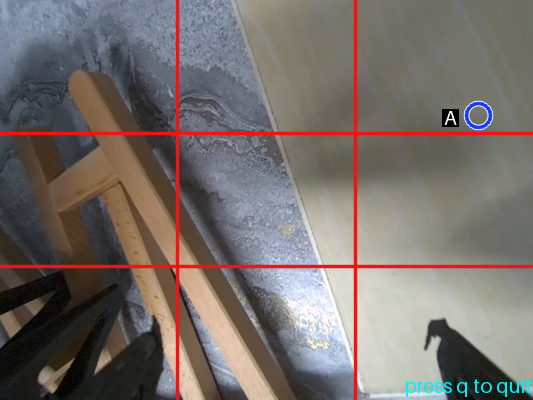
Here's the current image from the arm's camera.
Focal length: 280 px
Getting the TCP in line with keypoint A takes 7.5 centimetres to the right and 6.0 centimetres up.
